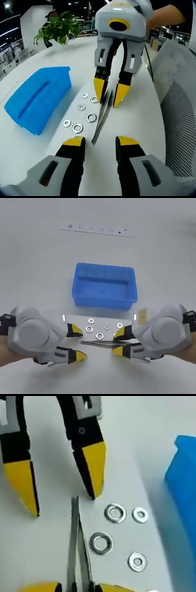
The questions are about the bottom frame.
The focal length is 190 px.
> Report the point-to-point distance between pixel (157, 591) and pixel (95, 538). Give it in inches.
2.6
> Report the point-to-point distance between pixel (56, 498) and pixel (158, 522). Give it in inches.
3.8
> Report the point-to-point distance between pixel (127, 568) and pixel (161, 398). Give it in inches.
14.3
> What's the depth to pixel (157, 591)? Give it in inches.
5.0
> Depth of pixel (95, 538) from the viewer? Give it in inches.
5.8
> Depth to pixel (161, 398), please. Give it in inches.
14.0
